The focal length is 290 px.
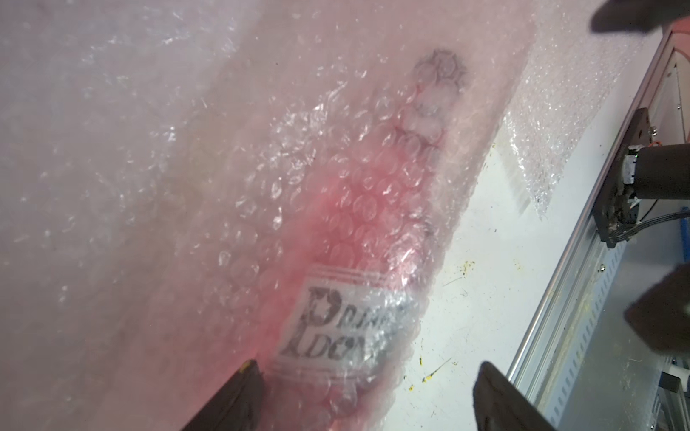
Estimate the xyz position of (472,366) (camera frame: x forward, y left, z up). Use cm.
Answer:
(21.7, -10.1, -11.1)

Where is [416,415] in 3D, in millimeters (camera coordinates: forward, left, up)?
(189, -49, -127)

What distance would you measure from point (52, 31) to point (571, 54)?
0.365 meters

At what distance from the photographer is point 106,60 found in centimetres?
10.1

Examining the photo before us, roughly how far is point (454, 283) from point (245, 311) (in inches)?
5.56

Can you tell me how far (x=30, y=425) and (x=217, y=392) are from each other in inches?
2.83

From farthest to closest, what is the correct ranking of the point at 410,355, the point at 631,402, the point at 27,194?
the point at 631,402 > the point at 410,355 > the point at 27,194

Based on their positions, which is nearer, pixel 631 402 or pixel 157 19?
pixel 157 19

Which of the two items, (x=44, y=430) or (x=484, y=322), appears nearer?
(x=44, y=430)

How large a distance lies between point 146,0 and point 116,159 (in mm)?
53

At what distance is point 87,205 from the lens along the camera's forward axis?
0.101m

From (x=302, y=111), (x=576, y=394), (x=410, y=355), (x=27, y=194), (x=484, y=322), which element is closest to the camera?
(x=27, y=194)

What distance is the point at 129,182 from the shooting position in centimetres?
10.6

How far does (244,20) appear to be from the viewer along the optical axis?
121mm

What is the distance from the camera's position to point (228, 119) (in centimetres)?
12.1

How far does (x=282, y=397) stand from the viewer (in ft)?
0.314

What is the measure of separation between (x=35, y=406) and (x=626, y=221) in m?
0.507

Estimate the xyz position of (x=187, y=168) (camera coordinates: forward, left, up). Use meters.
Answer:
(0.115, 0.060, 0.017)

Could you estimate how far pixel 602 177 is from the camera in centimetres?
32.2

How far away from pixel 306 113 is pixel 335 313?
3.39 inches

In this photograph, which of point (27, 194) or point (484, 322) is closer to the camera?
point (27, 194)

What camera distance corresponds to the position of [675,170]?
0.294m

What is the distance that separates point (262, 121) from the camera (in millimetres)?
127
